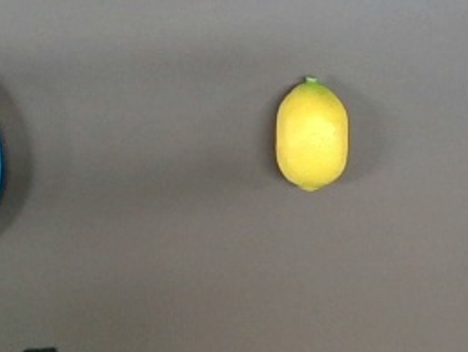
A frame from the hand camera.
If the lemon gets towed away from the middle of the image, which side goes first, right or left?
Answer: Right.
Would the lemon be cut away before the middle if you cropped the photo bit by bit from its left side?
Answer: No.
